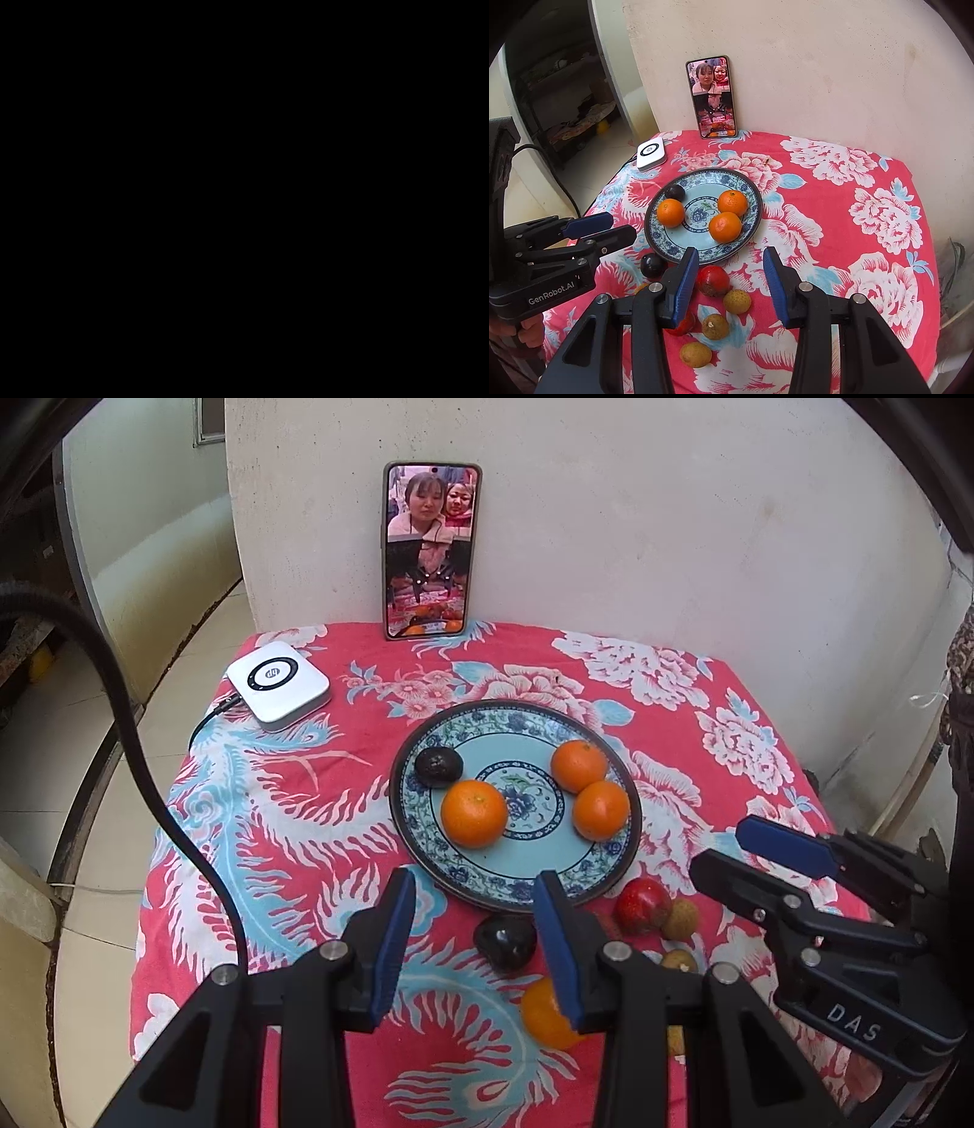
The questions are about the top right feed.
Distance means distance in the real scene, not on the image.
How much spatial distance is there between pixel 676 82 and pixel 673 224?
285 mm

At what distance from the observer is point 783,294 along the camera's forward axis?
7.5 cm

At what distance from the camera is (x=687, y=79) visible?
0.293 meters

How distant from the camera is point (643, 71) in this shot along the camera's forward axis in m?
0.293

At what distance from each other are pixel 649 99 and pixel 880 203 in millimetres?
488

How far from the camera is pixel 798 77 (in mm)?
236

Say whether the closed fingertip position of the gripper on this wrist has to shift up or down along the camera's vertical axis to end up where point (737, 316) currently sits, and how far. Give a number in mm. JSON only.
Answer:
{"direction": "down", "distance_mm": 67}

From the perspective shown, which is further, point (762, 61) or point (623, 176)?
point (623, 176)

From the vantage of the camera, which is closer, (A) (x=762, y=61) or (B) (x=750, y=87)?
(A) (x=762, y=61)

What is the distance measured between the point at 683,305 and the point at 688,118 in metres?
0.377

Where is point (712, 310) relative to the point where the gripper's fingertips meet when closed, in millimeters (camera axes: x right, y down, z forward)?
(-20, 65, 27)

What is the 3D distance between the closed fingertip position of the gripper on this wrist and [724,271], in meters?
0.039

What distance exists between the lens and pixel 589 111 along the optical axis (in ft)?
6.852

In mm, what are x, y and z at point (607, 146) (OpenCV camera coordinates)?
(-1473, -675, 1761)

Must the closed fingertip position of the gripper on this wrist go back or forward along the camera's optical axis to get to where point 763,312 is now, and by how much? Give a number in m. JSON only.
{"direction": "forward", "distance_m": 0.020}

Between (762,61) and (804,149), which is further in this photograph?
(804,149)

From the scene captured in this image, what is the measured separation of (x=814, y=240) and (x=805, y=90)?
0.236 metres

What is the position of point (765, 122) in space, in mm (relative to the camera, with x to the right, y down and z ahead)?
(62, -150, 321)

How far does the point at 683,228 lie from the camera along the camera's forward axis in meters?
0.220

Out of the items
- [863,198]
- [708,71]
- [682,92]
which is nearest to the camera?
[863,198]

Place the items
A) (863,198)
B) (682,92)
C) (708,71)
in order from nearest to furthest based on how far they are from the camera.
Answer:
(863,198) → (708,71) → (682,92)

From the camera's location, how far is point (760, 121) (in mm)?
323

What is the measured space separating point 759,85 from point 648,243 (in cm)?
29.4

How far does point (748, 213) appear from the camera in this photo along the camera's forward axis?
0.219 m

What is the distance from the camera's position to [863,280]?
0.484ft

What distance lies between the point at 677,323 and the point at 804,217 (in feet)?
0.616

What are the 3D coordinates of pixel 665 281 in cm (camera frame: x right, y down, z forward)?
(-3.2, 3.8, 8.1)
